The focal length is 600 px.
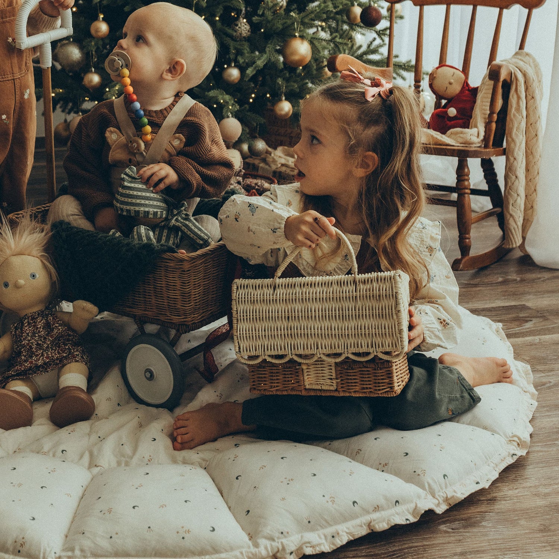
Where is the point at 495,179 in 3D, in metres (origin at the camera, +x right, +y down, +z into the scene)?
(0.84, -0.39, 2.34)

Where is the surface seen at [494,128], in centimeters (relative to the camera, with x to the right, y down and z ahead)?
(75, -53, 209)

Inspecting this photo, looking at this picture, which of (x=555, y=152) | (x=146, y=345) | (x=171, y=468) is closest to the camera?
(x=171, y=468)

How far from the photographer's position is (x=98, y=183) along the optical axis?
4.76ft

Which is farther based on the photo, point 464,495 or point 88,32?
point 88,32

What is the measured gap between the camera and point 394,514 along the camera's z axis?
0.95 metres

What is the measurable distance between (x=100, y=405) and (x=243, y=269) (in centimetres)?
41

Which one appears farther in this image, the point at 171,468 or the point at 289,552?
the point at 171,468

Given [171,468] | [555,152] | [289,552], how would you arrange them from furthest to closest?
[555,152], [171,468], [289,552]

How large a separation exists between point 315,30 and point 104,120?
204 cm

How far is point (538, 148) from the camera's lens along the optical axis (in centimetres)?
217

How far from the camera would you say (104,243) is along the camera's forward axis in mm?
1220

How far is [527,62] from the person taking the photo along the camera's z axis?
2.15 meters

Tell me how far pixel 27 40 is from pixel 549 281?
5.69 feet

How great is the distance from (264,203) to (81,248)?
40cm

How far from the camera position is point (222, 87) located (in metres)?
2.42

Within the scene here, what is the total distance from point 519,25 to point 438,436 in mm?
2381

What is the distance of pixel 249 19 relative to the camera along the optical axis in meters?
2.42

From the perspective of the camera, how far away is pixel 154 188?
1365 millimetres

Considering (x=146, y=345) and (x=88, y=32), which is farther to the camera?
(x=88, y=32)

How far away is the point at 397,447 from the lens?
1071 millimetres

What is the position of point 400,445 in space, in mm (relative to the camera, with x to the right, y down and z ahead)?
(216, 297, 1075)

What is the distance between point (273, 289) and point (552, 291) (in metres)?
1.30
